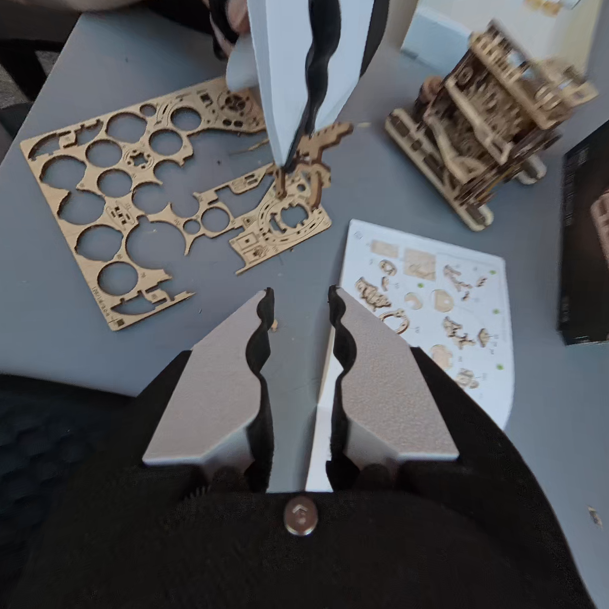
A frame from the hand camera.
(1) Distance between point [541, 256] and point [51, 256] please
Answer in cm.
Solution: 40 cm
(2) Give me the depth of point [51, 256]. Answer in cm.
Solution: 21 cm
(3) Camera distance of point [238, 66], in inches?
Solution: 6 in
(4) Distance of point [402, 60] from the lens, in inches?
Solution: 12 in
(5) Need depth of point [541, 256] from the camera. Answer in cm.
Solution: 26 cm
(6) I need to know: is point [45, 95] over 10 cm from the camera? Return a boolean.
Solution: true
